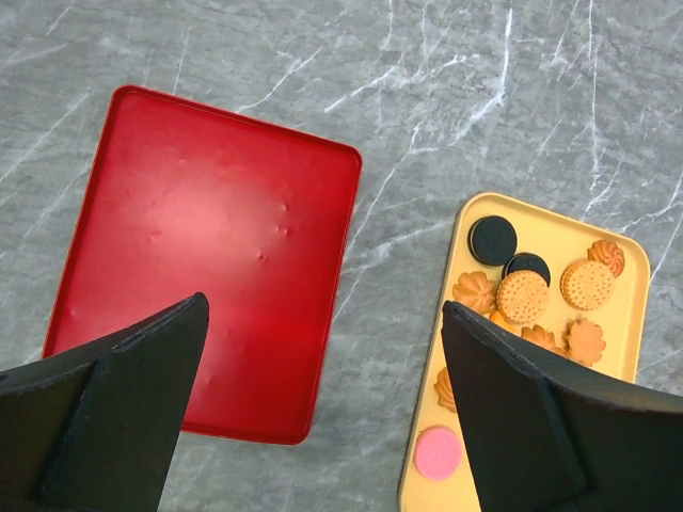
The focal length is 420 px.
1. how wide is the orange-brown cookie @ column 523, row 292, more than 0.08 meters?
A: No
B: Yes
A: No
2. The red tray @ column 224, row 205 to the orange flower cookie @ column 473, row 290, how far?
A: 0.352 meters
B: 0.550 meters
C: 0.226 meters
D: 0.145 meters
C: 0.226 meters
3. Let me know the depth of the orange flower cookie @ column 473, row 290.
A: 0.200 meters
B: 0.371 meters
B: 0.371 meters
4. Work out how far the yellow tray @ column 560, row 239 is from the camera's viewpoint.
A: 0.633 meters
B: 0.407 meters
B: 0.407 meters
